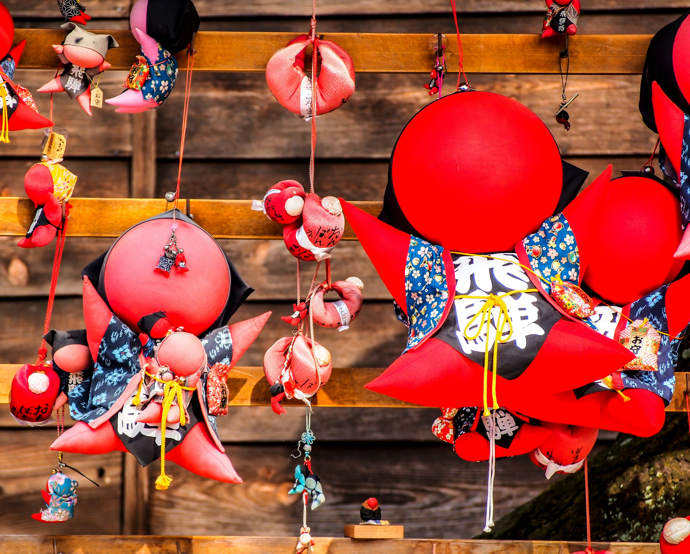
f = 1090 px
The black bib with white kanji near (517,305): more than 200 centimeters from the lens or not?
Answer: no
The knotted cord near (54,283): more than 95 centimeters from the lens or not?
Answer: yes
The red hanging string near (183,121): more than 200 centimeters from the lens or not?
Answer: no
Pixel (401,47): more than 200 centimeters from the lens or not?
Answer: no
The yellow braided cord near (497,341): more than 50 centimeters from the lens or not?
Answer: yes
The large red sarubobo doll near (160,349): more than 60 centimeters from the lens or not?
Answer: yes
